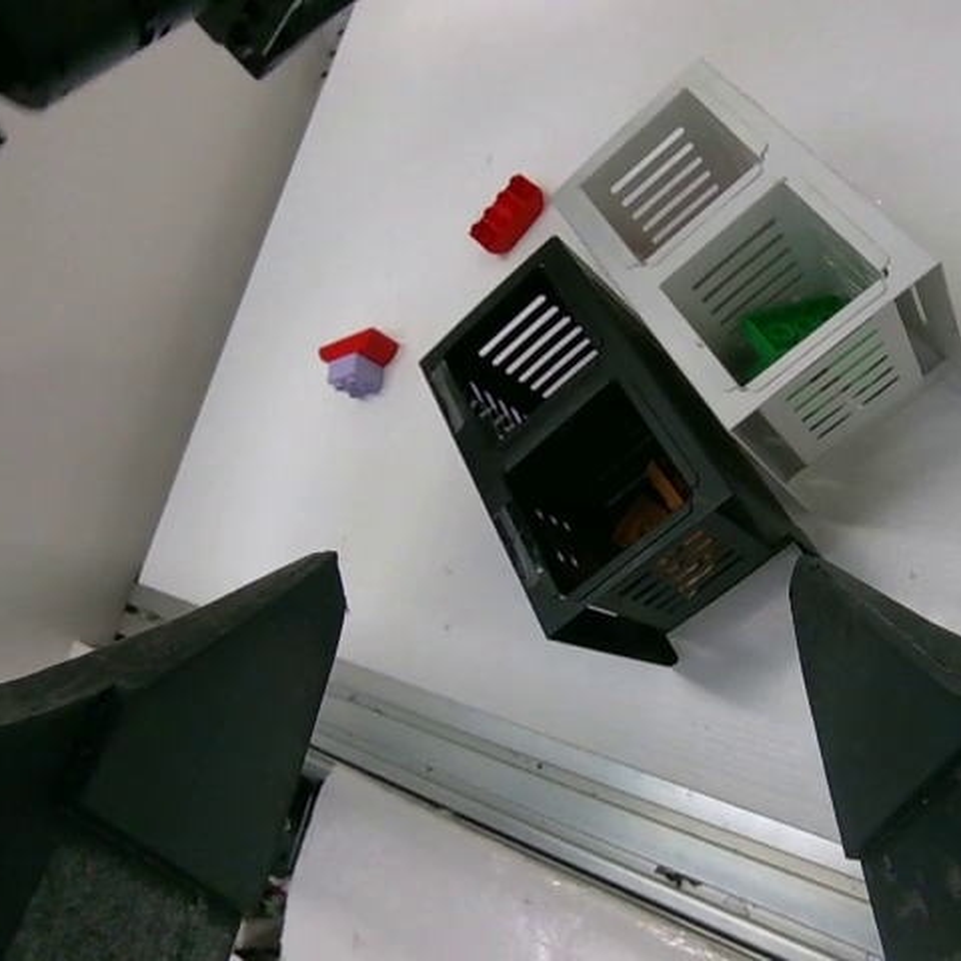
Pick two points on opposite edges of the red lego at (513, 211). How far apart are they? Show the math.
Actual span ≈ 6.4 cm
Edges: (484, 248), (536, 184)
Span in the image = sqrt((536 - 484)^2 + (248 - 184)^2) = 82 px
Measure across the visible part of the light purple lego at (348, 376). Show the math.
Actual span ≈ 4.3 cm
Edges: (329, 376), (383, 376)
Span in the image = 383 - 329 = 54 px
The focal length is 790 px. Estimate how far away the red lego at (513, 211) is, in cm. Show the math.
Distance = focal length * actual span / span in the image = 790 * 6.4 / 82 = 61.7 cm
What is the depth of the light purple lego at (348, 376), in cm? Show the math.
Distance = focal length * actual span / span in the image = 790 * 4.3 / 54 = 62.9 cm
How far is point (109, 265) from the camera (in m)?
0.77
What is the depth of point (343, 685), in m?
0.58
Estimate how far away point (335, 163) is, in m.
0.80
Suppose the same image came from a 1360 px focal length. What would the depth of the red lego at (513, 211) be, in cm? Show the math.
Distance = focal length * actual span / span in the image = 1360 * 6.4 / 82 = 106.1 cm
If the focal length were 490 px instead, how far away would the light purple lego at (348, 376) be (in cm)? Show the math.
Distance = focal length * actual span / span in the image = 490 * 4.3 / 54 = 39.0 cm
